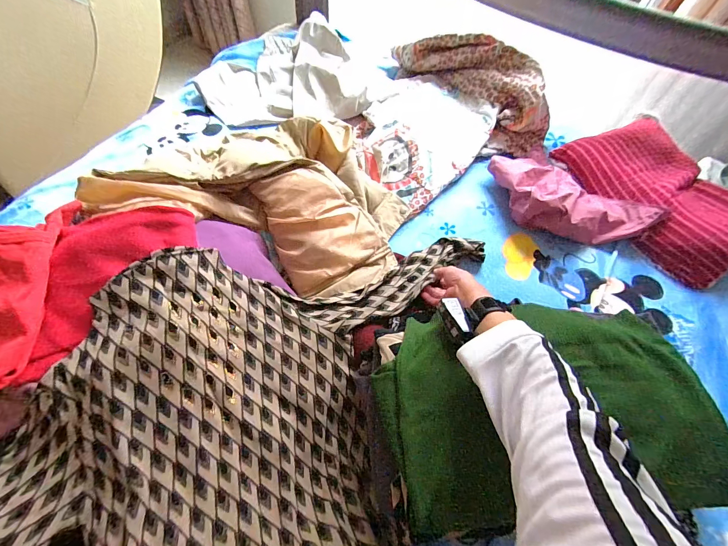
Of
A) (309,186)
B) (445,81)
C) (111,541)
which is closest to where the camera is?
(111,541)

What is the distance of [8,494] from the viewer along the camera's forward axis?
0.417 metres

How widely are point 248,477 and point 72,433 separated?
239mm

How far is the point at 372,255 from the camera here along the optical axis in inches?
27.14

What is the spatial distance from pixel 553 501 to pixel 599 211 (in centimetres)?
71.7

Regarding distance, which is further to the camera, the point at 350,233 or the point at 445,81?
the point at 445,81

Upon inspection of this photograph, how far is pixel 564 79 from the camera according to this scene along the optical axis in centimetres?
119.0

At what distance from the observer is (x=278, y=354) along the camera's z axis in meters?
0.558

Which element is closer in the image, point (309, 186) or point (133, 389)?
point (133, 389)

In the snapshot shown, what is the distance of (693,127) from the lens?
106.6 centimetres

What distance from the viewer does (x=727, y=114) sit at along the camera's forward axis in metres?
1.012

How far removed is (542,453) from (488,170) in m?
0.740

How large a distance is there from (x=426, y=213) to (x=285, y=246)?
1.170 ft

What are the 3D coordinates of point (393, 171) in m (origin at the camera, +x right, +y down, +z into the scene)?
(0.070, -0.241, 0.789)

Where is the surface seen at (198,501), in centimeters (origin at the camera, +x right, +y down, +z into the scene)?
(-21.5, 29.7, 43.2)

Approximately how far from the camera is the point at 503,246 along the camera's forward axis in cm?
77.3

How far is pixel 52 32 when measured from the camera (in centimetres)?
94.1

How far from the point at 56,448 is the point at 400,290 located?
1.865 feet

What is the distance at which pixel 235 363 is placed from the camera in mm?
527

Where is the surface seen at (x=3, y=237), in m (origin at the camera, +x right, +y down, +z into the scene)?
(-0.522, -0.051, 0.481)

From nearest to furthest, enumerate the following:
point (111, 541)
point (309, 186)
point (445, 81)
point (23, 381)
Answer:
point (111, 541) < point (23, 381) < point (309, 186) < point (445, 81)

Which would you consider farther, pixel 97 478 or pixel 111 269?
pixel 111 269

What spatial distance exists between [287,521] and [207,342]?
0.896 feet
